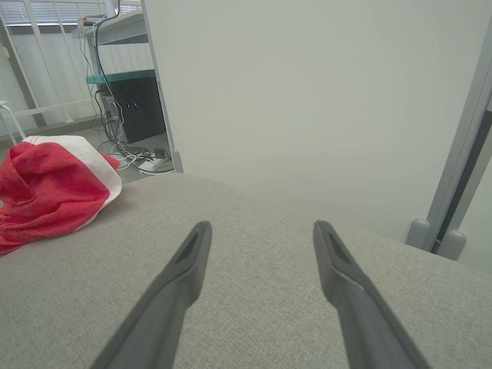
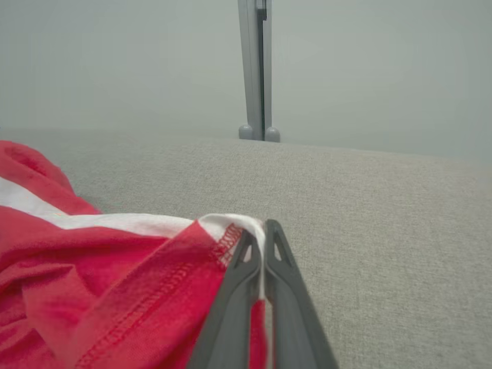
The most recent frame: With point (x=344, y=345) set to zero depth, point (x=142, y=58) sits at 525 millimeters.
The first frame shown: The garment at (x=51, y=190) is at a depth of 361 millimeters.
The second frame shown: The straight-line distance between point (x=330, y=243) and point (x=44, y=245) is 198 millimeters.
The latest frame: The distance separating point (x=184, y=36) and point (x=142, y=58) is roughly 136 millimeters.
